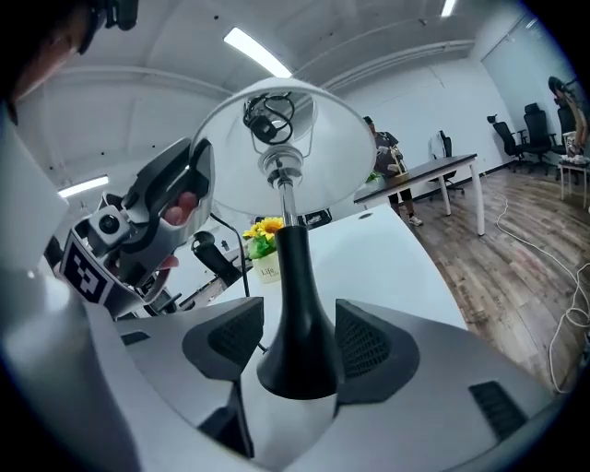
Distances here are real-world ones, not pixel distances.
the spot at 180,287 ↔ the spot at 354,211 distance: 483 cm.
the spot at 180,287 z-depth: 296 cm.
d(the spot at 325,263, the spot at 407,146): 328 cm.
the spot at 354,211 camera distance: 299 cm.
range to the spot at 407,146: 209 cm.
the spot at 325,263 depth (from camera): 36 cm.
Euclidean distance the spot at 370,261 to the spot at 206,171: 31 cm.
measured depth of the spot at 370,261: 27 cm.
